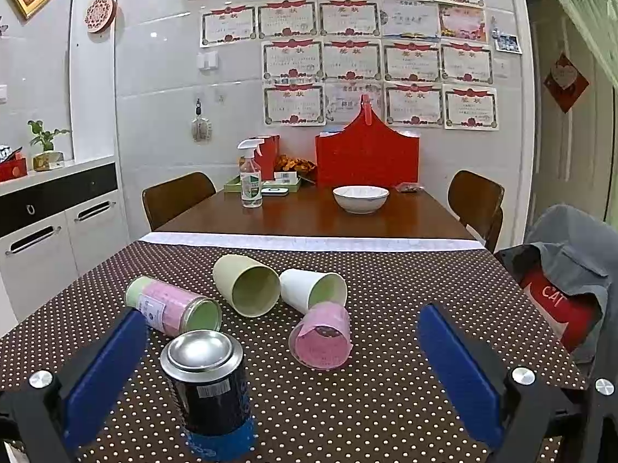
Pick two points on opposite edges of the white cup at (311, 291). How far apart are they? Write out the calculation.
Physical size ≈ 9.7 cm
Edges: (280, 291), (347, 291)
Size in pixels = 347 − 280 = 67 px
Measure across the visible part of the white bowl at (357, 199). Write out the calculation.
Physical size ≈ 14.9 cm
Edges: (336, 199), (386, 199)
Size in pixels = 386 − 336 = 50 px
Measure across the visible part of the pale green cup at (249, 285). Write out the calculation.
Physical size ≈ 11.3 cm
Edges: (220, 256), (271, 307)
Size in pixels = √((271 − 220)² + (307 − 256)²) = 72 px
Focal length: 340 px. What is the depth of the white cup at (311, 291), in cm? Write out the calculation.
Distance = focal length × physical size / size in pixels = 340 × 9.7 / 67 = 49.2 cm
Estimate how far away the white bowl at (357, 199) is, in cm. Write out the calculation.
Distance = focal length × physical size / size in pixels = 340 × 14.9 / 50 = 101.3 cm
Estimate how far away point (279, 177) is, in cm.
143.4
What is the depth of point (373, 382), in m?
0.335
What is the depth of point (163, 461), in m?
0.230
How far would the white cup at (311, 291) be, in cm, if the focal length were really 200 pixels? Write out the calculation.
Distance = focal length × physical size / size in pixels = 200 × 9.7 / 67 = 29.0 cm
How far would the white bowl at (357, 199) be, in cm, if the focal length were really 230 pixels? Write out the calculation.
Distance = focal length × physical size / size in pixels = 230 × 14.9 / 50 = 68.5 cm
